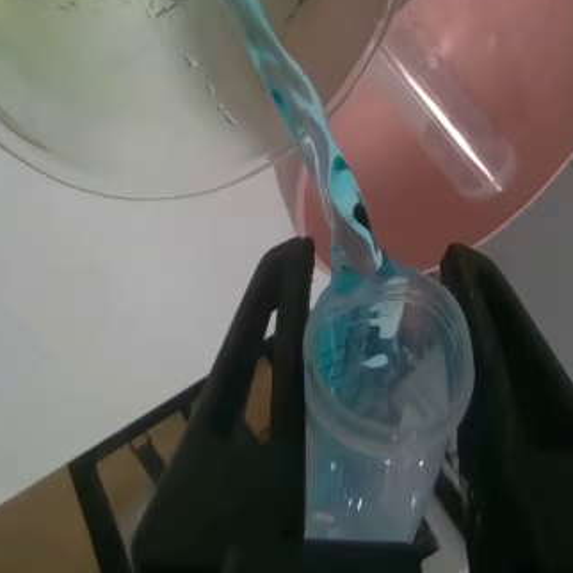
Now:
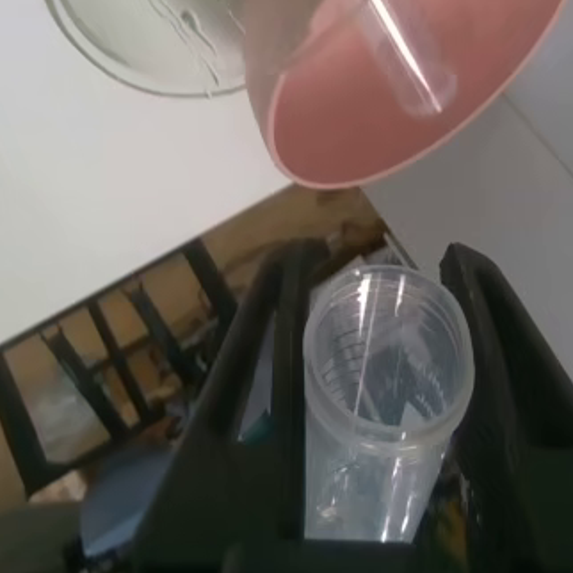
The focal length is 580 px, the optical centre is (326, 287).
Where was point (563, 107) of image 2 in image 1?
out of view
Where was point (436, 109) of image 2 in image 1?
[497, 189]
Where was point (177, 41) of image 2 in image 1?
[213, 149]
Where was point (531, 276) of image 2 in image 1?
out of view
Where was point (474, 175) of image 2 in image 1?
[556, 255]
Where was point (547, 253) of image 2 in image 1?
out of view
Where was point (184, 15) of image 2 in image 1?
[217, 122]
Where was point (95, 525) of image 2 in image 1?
out of view
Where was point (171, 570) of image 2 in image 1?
on the gripper
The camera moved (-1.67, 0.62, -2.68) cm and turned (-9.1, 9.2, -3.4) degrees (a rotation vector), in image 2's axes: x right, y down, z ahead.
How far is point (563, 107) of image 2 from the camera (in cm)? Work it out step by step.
Match in image 1: out of view, so can't triangulate
Depth by eye ≈ 39.3 cm
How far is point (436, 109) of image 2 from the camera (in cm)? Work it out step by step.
Match in image 1: (497, 189)
Lens distortion: small
Without the rotation = (497, 189) rotated by (9.1, -9.2, 3.4) degrees = (412, 104)
Parallax in x = 412 - 436 = -24 px
Pixels from centre = 412 - 326 = 86 px
Depth = (focal length × move right - pixels from centre × move ahead) / parallax = (580 × (-1.67) - 86 × (-2.68)) / (-24) = (-968.6 - (-230.48)) / (-24) = -738.12 / (-24) = 30.8 cm
